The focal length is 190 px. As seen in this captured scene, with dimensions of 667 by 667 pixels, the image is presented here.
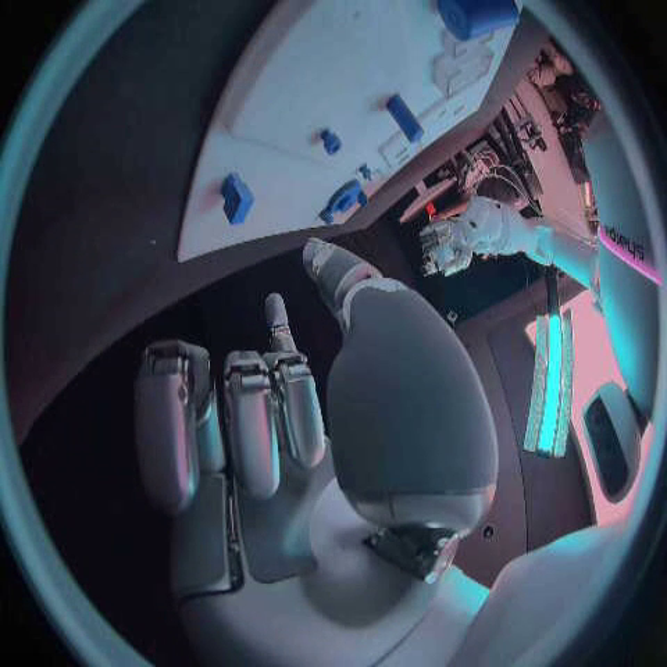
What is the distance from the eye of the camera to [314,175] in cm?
17.9

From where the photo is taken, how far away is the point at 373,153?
8.14 inches

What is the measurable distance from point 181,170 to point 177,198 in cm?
2.0

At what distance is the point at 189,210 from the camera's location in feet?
0.341

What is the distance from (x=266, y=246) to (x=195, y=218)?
0.169 metres

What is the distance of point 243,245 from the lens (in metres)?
0.222

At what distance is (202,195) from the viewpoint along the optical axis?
102mm

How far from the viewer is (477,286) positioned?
2.542 m

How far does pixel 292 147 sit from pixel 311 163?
0.046 m

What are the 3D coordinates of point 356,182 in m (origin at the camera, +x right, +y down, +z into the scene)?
(0.043, -0.184, 0.250)

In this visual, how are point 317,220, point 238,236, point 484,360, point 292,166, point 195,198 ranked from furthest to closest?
1. point 484,360
2. point 317,220
3. point 238,236
4. point 292,166
5. point 195,198

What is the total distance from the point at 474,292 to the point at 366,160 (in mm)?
3406

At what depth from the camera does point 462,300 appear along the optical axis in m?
2.663

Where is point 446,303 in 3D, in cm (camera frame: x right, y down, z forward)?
(194.9, -38.4, 270.6)

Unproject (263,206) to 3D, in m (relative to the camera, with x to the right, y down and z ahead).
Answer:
(-0.067, -0.104, 0.169)

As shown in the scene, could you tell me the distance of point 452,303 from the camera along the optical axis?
8.850 feet

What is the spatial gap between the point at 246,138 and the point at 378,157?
0.221m

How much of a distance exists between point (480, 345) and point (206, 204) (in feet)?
10.045

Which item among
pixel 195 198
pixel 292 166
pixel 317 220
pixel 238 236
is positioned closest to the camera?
pixel 195 198

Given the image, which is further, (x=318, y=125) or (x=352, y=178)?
(x=352, y=178)

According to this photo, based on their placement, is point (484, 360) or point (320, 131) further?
point (484, 360)

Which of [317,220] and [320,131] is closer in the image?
[320,131]

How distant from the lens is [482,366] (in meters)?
1.884
